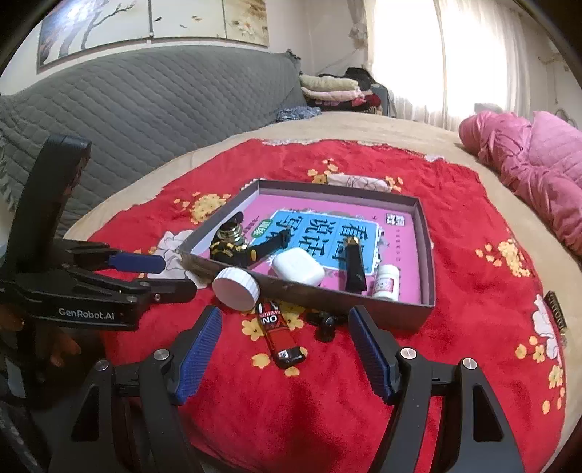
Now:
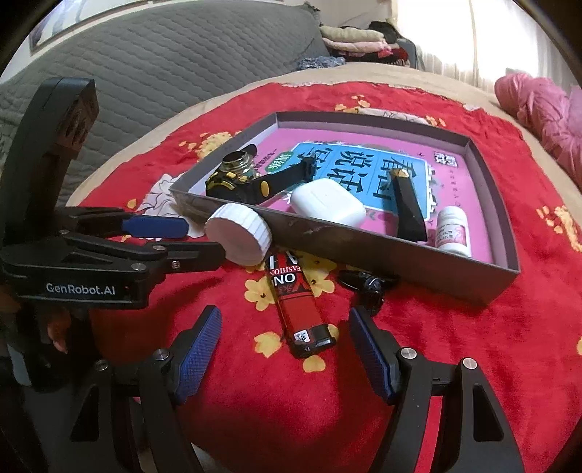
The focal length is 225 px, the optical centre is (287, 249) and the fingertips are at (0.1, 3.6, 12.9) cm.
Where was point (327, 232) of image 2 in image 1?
[297, 287]
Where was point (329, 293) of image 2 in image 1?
[300, 327]
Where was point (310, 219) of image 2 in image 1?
[286, 280]
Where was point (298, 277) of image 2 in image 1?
[279, 318]
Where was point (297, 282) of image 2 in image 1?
[278, 321]
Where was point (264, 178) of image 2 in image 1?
[253, 248]
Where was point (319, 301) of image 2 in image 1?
[293, 333]
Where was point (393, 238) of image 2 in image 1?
[341, 292]
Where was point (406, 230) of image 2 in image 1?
[353, 284]
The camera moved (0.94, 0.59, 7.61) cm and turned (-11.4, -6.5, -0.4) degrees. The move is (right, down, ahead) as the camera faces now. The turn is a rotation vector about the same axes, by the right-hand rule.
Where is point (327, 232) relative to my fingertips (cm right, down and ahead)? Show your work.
In image 1: (297, 287)
Lens distortion: too large to triangulate
Depth by eye ≈ 13.8 cm
Right of the camera = (x - centre x) * depth / focal length = (327 - 287) * 13.8 / 225 = 2.5 cm
Down from the camera = (y - centre y) * depth / focal length = (232 - 249) * 13.8 / 225 = -1.0 cm
From the fingertips = (right, down, depth) - fingertips = (2.5, -1.0, 13.8) - (0.1, 3.6, 12.9) = (2.4, -4.6, 0.9) cm
Is that point where the fingertips would close? no
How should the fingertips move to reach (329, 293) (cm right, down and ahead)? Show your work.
In image 1: (300, 327)
Lens distortion: too large to triangulate
Depth by eye ≈ 14.6 cm
Right of the camera = (x - centre x) * depth / focal length = (329 - 287) * 14.6 / 225 = 2.7 cm
Down from the camera = (y - centre y) * depth / focal length = (293 - 249) * 14.6 / 225 = 2.9 cm
From the fingertips = (right, down, depth) - fingertips = (2.7, 2.9, 14.6) - (0.1, 3.6, 12.9) = (2.6, -0.7, 1.7) cm
Is that point where the fingertips would close? no
